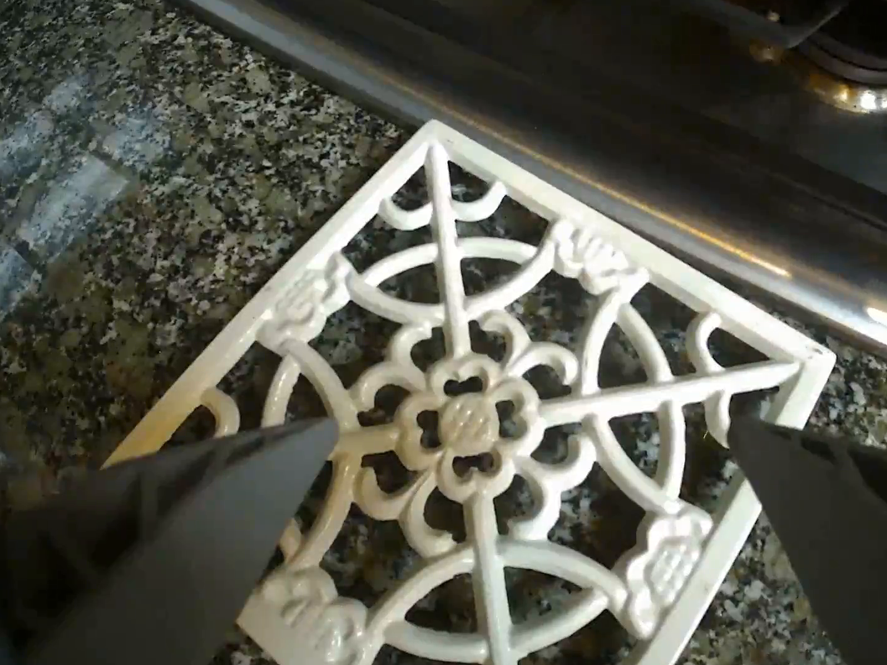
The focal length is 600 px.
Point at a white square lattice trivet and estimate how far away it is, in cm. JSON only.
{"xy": [325, 639], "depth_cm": 15.5}
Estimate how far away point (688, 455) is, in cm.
18.3
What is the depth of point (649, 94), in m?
0.23
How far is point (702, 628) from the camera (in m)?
0.17
